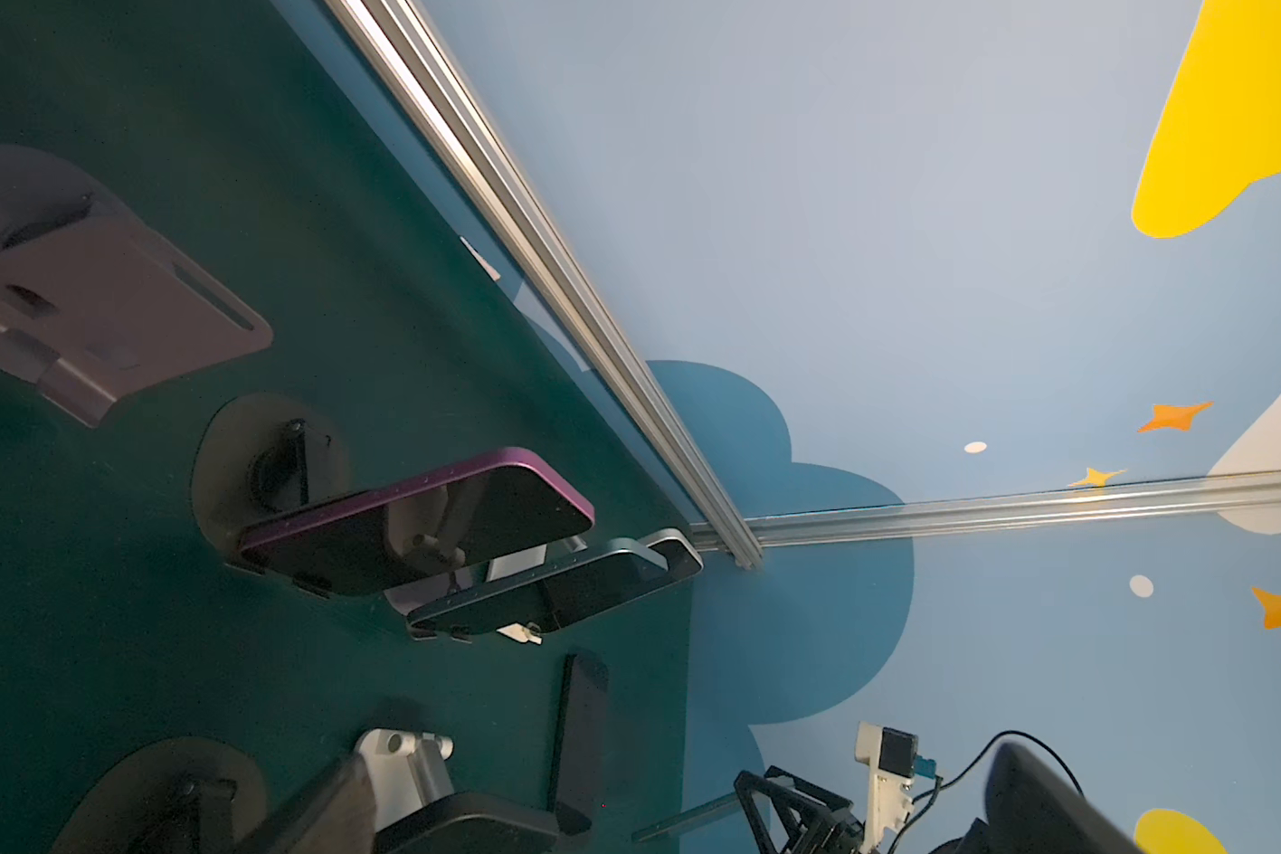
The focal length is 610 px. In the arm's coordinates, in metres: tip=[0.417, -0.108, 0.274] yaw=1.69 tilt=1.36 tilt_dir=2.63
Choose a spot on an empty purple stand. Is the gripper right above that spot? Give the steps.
Empty purple stand: pixel (88, 314)
Going straight down, the gripper lands: left of the picture
Error right in the picture ≈ -0.009 m, after correcting for the viewing angle (in raw pixels, the point is right of the landing spot)
Error up in the picture ≈ 0.125 m
Picture right, in the arm's axes = (cos(yaw), sin(yaw)) = (cos(1.69), sin(1.69)) = (-0.119, 0.993)
Picture up, in the arm's axes = (-sin(yaw), cos(yaw)) = (-0.993, -0.119)
Move = error right × picture right + error up × picture up = -0.009 × (-0.119, 0.993) + 0.125 × (-0.993, -0.119) = (-0.123, -0.024) m
New position = tip + move = (0.417, -0.108) + (-0.123, -0.024) = (0.294, -0.132) m
Distance to move = √((-0.123)² + (-0.024)²) = 0.125 m
Lined up (within 0.02 m)? 0.125 ≥ 0.02, so no
